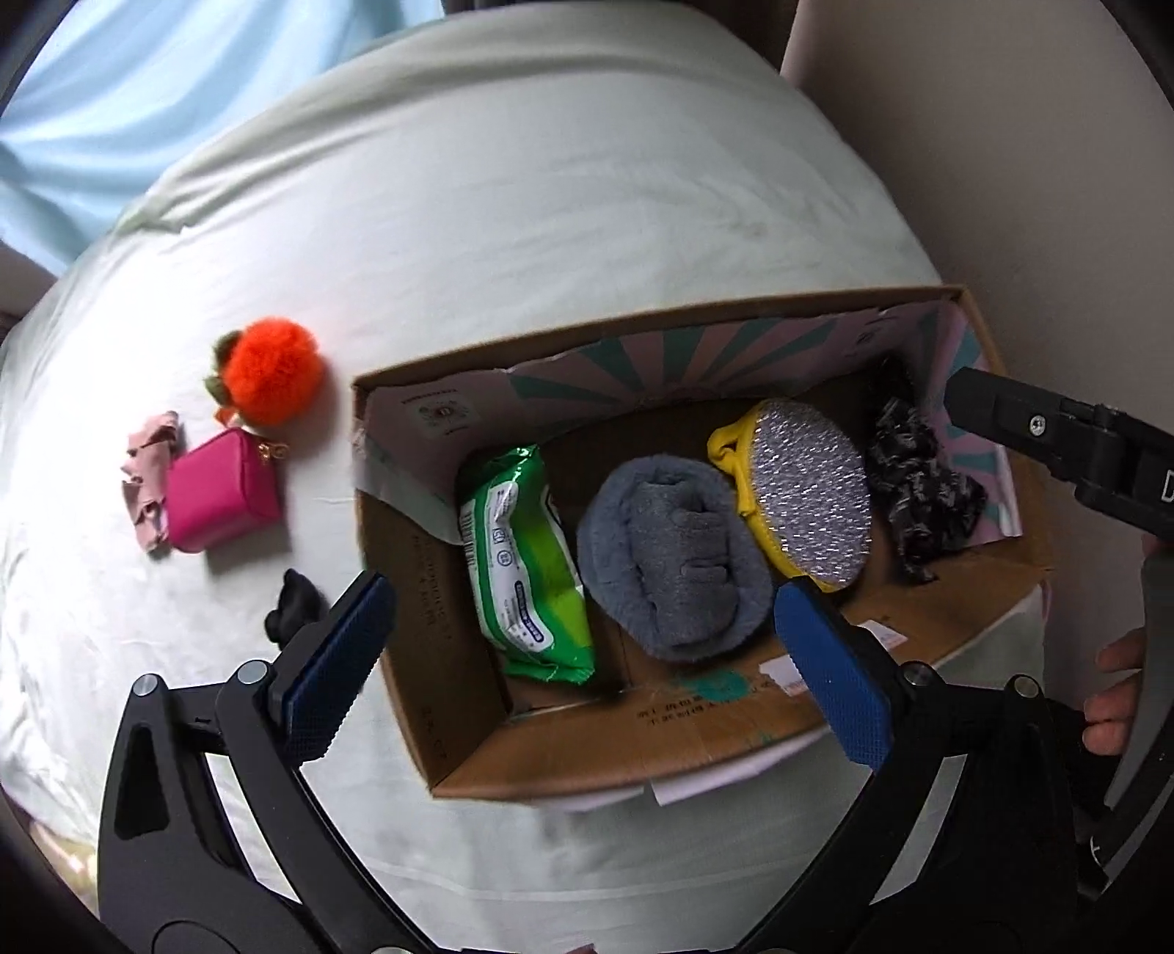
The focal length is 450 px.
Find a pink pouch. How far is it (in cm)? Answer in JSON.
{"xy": [221, 500], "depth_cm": 21.2}
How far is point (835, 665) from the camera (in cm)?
7.5
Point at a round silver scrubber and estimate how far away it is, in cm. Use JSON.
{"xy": [808, 492], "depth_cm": 19.2}
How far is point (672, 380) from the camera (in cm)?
21.0
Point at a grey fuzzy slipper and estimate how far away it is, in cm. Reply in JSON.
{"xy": [672, 555], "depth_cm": 17.2}
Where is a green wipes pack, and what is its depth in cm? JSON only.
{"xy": [525, 569], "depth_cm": 18.3}
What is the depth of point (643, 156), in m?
0.304
